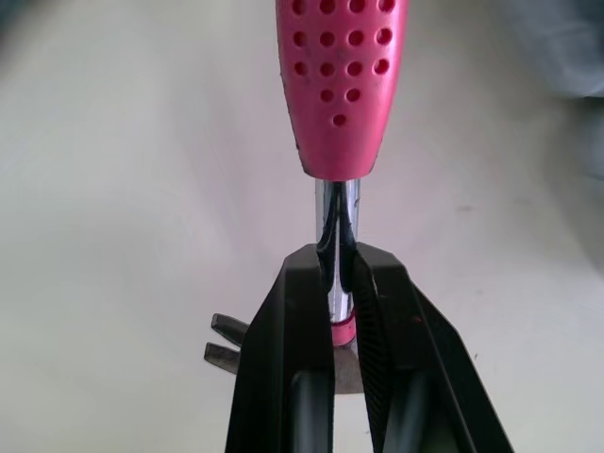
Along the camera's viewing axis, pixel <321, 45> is 2.6 in out.
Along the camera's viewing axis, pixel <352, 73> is 2.7 in out.
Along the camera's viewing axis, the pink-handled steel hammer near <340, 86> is 2.7 in out.
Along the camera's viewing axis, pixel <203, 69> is 5.1 in out.
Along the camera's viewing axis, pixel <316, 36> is 2.6 in out.
